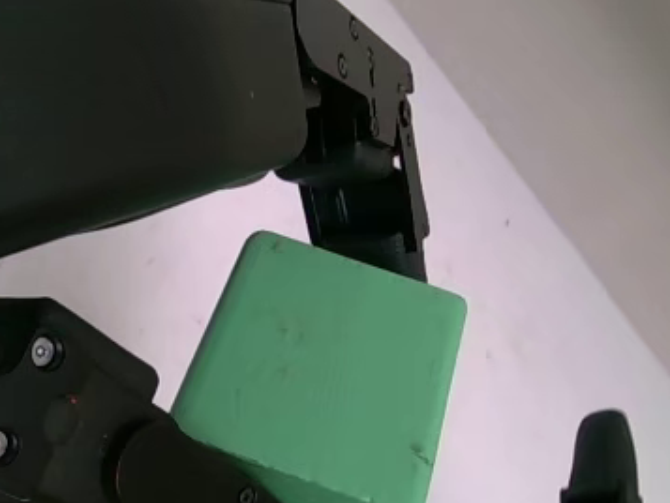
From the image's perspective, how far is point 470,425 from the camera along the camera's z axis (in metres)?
0.468

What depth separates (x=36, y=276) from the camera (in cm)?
28.4

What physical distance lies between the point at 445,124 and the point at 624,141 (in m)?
0.145

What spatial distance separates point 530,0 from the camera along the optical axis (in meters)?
0.594

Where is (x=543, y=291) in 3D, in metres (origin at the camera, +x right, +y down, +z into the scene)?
(0.169, 0.035, 0.627)

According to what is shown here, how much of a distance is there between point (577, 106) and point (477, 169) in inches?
3.62

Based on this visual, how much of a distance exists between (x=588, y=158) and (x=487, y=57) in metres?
0.121

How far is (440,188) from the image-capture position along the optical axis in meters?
0.564

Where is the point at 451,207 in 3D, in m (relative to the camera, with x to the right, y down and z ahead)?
(0.085, -0.031, 0.565)

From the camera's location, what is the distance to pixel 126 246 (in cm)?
32.4

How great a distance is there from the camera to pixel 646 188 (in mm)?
648

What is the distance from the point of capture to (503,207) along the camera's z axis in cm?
63.4

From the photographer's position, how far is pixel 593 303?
0.698 meters

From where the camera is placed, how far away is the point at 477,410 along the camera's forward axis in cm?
48.0

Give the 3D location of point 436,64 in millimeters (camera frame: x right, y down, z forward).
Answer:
(82, -154, 645)
